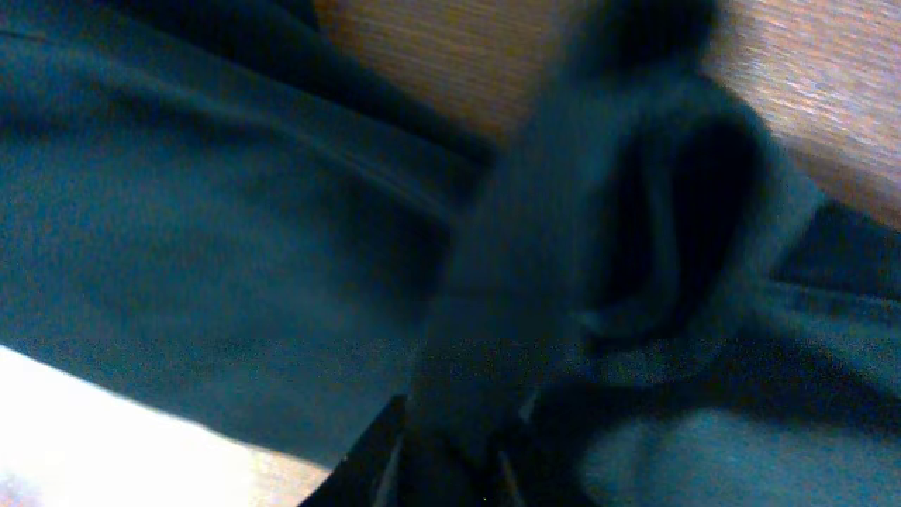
Q: How far in front of the tool tip does the black fabric at (x=261, y=223) sit along the gripper's axis, ignoring sideways offset?
A: That'd be 7.8 cm.
Q: The black fabric at (x=261, y=223) is on the left or the right of the end effector?
A: From what I can see, left.
Q: Where does the black fabric at (x=261, y=223) lie vertically with respect to the gripper's line of approach, according to the wrist camera?
A: Offset is 1.4 cm up.
